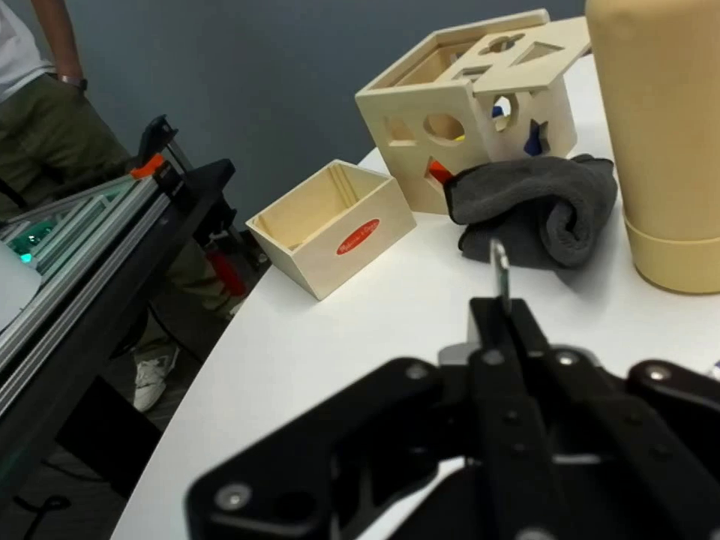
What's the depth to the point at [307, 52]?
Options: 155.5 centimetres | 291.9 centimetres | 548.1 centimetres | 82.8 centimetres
155.5 centimetres

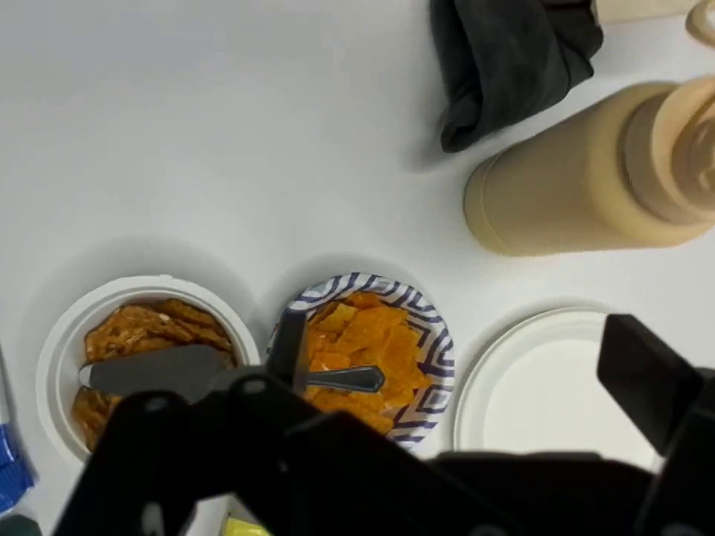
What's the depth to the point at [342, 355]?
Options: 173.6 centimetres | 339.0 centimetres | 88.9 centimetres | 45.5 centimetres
45.5 centimetres

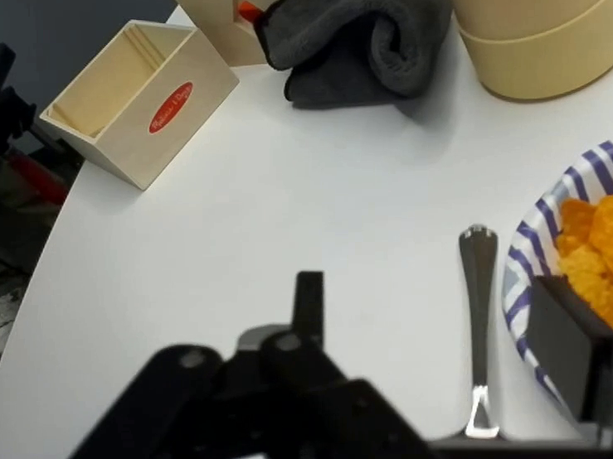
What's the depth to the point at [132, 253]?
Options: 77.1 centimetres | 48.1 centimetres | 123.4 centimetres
48.1 centimetres

